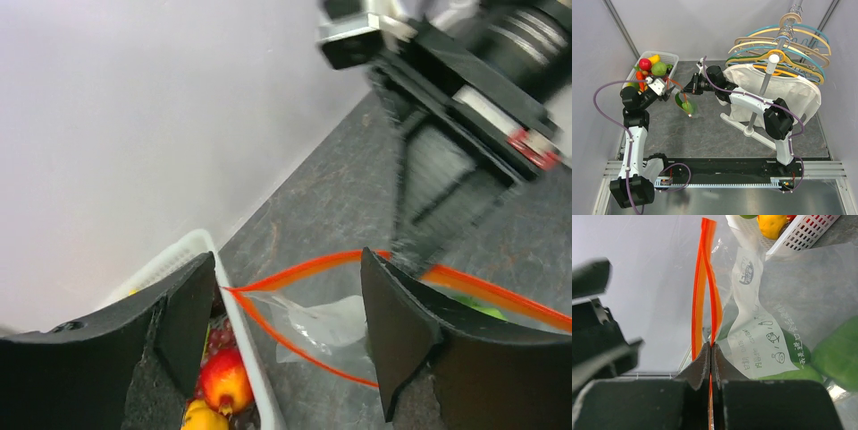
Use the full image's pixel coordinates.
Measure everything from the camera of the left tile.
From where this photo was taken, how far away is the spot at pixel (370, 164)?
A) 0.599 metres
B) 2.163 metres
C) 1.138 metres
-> A) 0.599 metres
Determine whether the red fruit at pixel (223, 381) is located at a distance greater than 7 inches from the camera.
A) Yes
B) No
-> A) Yes
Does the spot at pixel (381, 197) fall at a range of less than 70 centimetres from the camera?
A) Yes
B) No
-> A) Yes
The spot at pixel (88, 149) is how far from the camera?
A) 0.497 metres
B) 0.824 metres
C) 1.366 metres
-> A) 0.497 metres
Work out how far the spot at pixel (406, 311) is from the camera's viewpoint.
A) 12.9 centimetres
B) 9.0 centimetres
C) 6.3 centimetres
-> B) 9.0 centimetres
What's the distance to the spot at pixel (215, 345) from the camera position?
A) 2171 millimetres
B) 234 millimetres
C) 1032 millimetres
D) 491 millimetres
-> D) 491 millimetres
